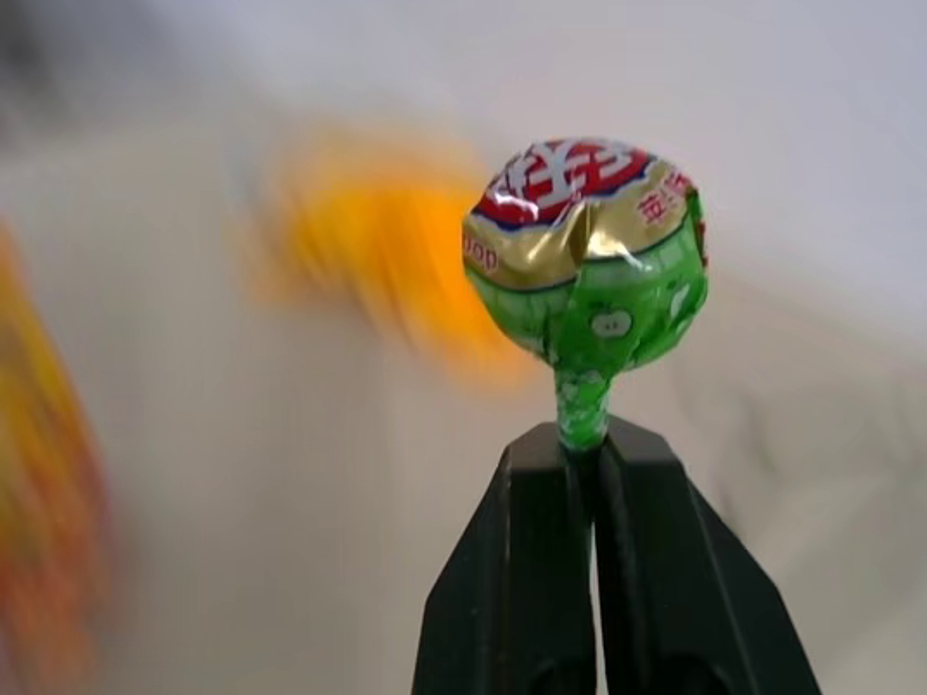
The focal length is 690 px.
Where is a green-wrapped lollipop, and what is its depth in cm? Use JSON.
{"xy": [588, 260], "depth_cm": 7.4}
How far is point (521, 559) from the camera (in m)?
0.067
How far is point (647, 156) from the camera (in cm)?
8.4
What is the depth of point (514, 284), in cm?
7.8
